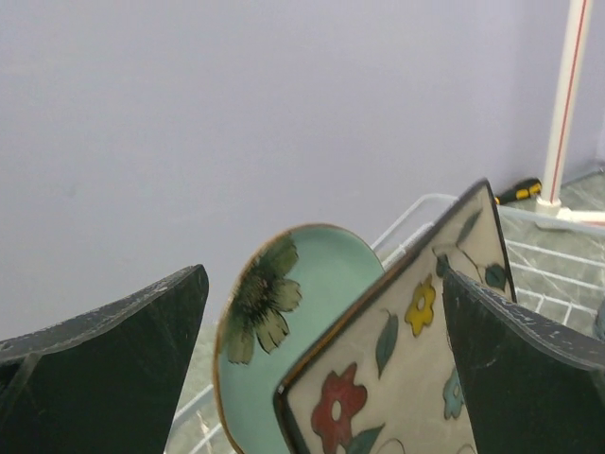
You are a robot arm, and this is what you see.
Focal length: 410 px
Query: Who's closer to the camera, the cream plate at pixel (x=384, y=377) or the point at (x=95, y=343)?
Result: the point at (x=95, y=343)
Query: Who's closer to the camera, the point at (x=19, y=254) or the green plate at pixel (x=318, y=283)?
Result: the green plate at pixel (x=318, y=283)
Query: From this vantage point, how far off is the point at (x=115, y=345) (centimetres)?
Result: around 9.3 centimetres
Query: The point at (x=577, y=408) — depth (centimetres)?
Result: around 6.1 centimetres
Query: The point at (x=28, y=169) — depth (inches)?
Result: around 15.6 inches
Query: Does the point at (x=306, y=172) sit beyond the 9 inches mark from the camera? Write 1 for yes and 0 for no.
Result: 1
